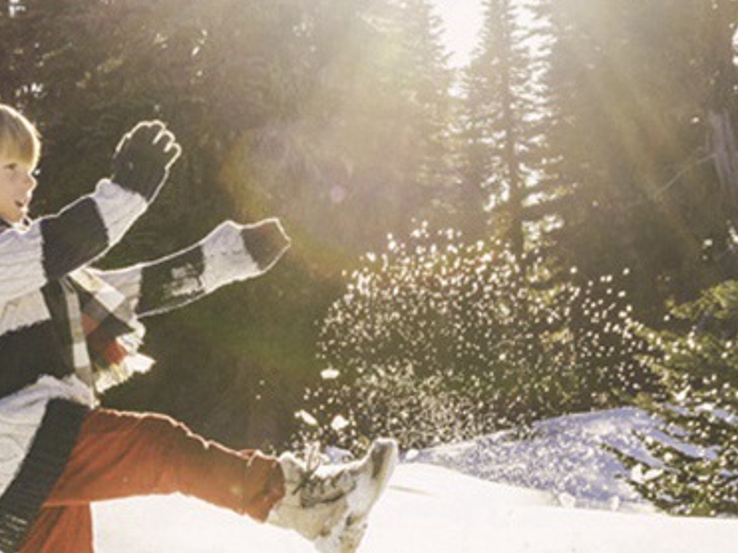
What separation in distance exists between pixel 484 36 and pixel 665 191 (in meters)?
24.4

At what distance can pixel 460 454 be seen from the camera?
551 inches

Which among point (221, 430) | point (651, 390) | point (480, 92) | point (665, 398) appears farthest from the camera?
point (480, 92)

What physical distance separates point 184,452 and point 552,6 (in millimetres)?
26961

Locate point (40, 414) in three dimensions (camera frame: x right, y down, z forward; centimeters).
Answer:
(-87, 37, 254)

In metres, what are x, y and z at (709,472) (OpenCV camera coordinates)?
(2.77, 1.61, 8.11)

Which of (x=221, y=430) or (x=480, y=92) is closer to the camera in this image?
(x=221, y=430)

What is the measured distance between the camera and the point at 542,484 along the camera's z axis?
41.9 feet

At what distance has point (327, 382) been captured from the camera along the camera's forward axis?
563 inches

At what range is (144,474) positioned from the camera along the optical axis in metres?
2.63

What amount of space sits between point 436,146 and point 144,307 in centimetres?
1472

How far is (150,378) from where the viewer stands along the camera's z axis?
13.9m

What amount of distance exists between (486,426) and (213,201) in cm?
560

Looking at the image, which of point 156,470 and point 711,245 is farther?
point 711,245

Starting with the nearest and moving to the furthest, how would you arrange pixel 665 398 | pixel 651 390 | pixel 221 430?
pixel 665 398
pixel 221 430
pixel 651 390

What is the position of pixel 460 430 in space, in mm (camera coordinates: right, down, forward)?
(1432, 2448, 15494)

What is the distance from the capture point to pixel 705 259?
17098mm

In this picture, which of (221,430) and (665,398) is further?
(221,430)

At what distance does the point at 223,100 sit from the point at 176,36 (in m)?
1.14

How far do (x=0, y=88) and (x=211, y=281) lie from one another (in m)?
13.3

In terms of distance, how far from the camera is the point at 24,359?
260cm

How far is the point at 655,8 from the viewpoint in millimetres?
19347

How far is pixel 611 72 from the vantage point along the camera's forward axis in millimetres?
22047
